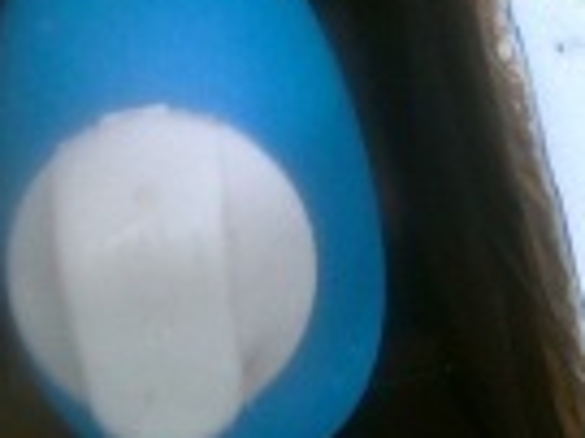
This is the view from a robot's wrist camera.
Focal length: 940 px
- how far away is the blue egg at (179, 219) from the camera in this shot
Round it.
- 9 cm.
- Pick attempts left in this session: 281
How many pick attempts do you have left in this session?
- 281 pick attempts
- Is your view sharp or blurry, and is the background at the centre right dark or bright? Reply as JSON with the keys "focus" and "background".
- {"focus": "blurry", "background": "dark"}
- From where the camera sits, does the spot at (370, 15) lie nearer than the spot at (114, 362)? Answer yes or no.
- No.
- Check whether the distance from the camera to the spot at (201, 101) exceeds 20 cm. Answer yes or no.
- No.
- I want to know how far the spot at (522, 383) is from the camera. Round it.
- 16 cm.
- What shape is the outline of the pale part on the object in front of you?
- Its outline is mostly circular, with a raised band running across it.
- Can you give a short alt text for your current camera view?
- A blurry close-up of a smooth blue object with a pale round part on it, against a dark background.
